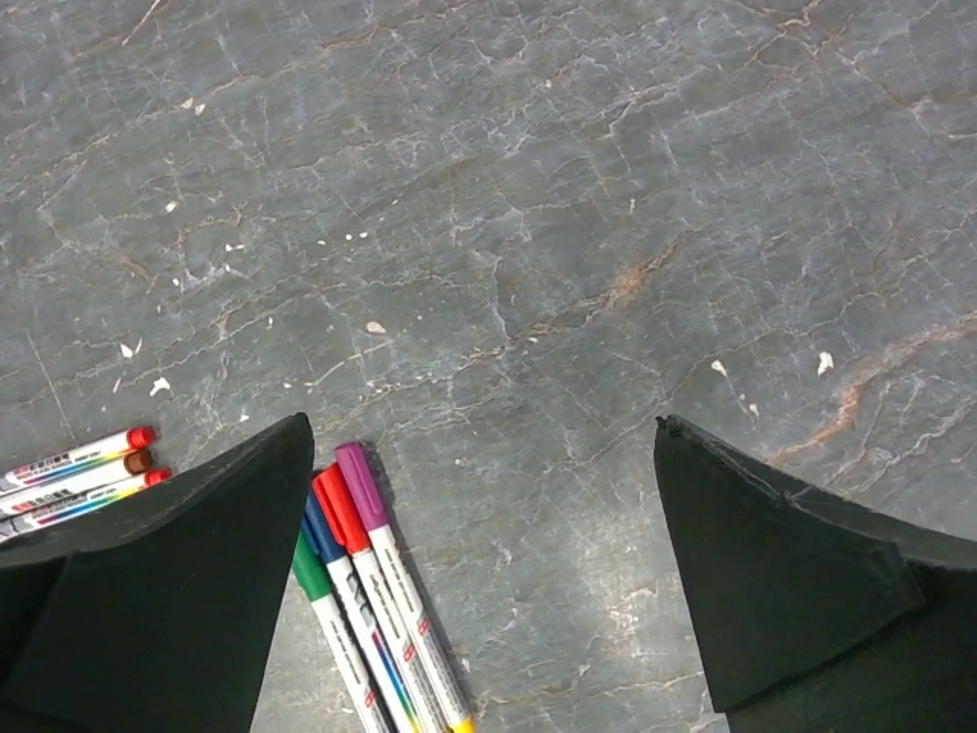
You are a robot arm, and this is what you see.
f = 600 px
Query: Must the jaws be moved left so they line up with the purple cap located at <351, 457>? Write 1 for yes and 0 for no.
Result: 1
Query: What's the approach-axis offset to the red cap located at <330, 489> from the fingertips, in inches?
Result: Around 1.8 in to go.
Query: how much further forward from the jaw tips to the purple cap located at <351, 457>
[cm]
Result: Something like 5.8 cm.
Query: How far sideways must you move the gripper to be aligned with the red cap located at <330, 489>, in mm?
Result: 70 mm left to line up with the red cap located at <330, 489>.
